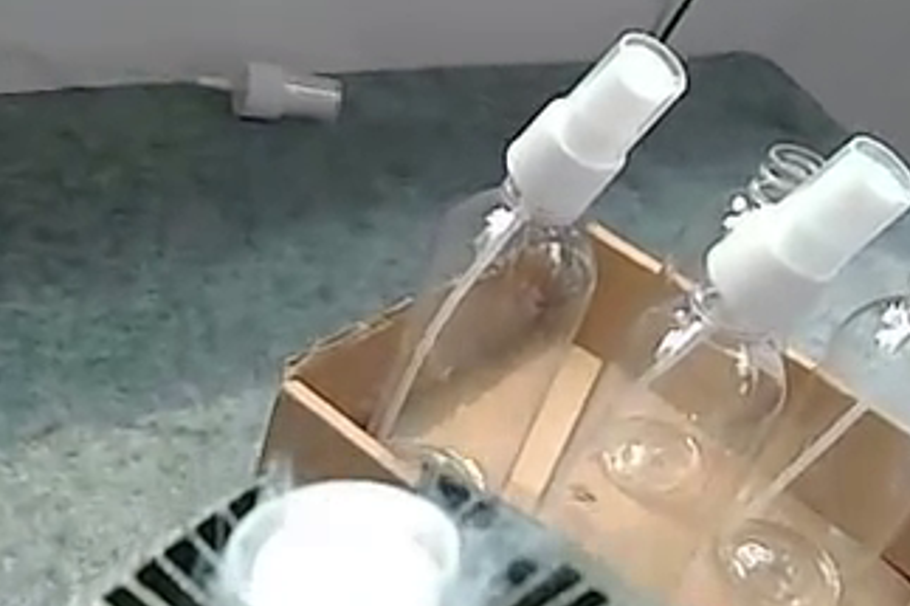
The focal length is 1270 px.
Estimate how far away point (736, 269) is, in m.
0.271
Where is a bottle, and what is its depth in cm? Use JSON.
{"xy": [514, 271], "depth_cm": 30.1}
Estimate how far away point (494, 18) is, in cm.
59.5
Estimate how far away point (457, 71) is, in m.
0.595
